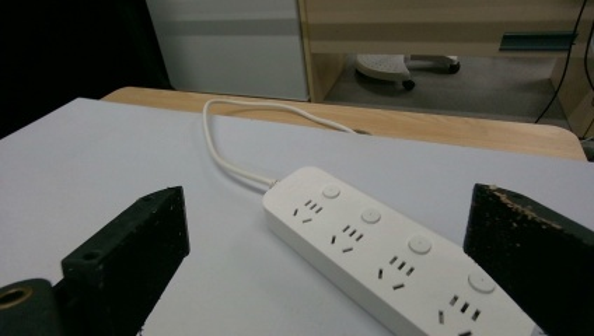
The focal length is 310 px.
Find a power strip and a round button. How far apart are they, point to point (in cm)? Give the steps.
Power strip: pixel (402, 270), depth ≈ 20.3 cm
Round button: pixel (419, 244), depth ≈ 21.4 cm
Difference in the image plane ≈ 2.2 cm
Depth difference = 21.4 - 20.3 = 1.1 cm
Straight-line distance = √(difference in the image plane² + depth difference²) = √(2.2² + 1.1²) = 2.5 cm
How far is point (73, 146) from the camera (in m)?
0.448
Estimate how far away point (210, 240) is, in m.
0.284
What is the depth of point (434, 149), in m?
0.340
